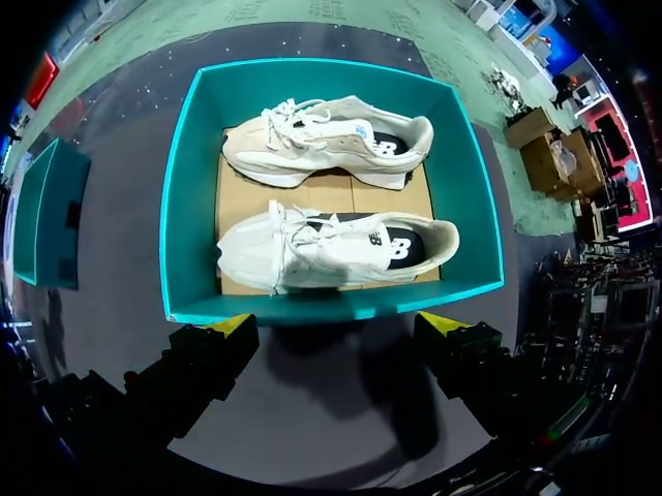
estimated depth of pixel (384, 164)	10 in
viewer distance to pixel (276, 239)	9 in
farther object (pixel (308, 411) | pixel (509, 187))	pixel (509, 187)
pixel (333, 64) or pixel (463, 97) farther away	pixel (463, 97)
